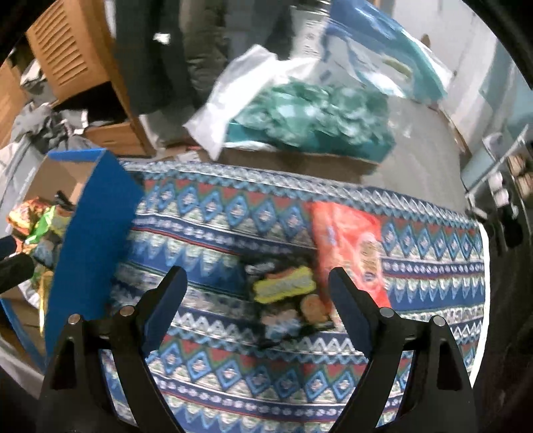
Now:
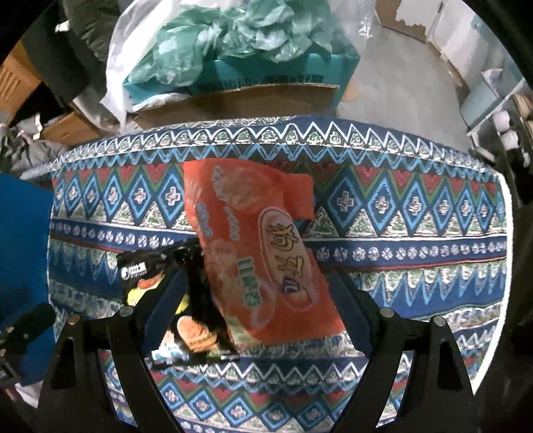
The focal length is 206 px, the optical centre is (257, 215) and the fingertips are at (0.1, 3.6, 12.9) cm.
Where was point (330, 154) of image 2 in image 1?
[384, 210]
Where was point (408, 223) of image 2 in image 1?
[420, 252]
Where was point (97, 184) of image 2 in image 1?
[220, 199]
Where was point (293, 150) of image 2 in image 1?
[367, 205]
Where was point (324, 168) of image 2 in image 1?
[381, 217]
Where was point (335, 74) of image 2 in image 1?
[378, 154]
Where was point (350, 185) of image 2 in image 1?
[392, 227]
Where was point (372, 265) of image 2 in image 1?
[401, 274]
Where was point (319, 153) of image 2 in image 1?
[379, 209]
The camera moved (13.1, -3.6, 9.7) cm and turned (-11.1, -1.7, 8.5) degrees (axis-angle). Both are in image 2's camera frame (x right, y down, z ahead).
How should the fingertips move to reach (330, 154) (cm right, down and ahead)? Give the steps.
Match in image 1: (384, 210)
Lens distortion: too large to triangulate
Depth ≈ 14.9 cm
Right of the camera ≈ 5.7 cm
Down from the camera ≈ -4.8 cm
Offset = (right, down, depth) - fingertips = (5.7, -4.8, 14.9) - (0.1, 3.6, 12.9) = (5.6, -8.4, 2.0) cm
If I closed now, would that point be between the fingertips? no
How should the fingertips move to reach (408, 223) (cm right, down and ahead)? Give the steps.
Match in image 1: (420, 252)
Lens distortion: too large to triangulate
Depth ≈ 13.8 cm
Right of the camera ≈ 12.6 cm
Down from the camera ≈ 0.7 cm
Offset = (right, down, depth) - fingertips = (12.6, 0.7, 13.8) - (0.1, 3.6, 12.9) = (12.5, -2.9, 0.9) cm
If I closed now, would that point be between the fingertips? no
